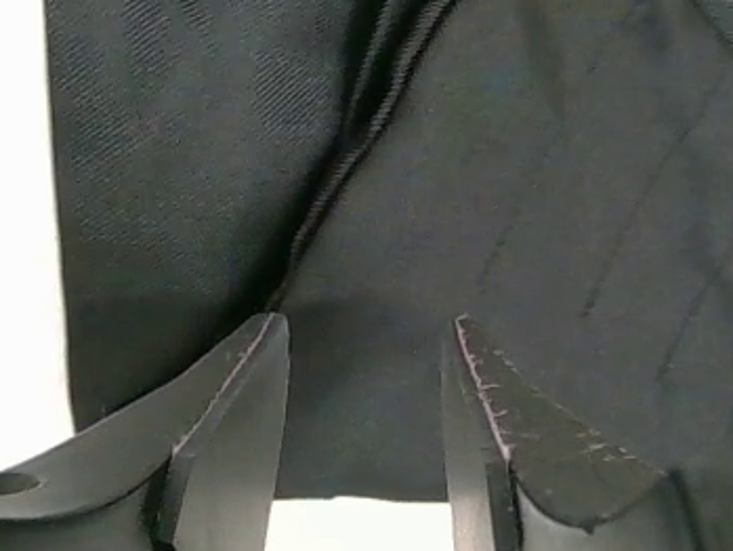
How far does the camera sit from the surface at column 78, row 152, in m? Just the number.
0.161
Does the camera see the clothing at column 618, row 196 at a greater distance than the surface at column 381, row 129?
yes
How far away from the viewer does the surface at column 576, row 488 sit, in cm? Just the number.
7.4
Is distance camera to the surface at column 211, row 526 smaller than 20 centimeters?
yes
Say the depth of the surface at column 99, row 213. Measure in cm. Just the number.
16.8
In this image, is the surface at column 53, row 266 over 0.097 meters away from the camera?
yes
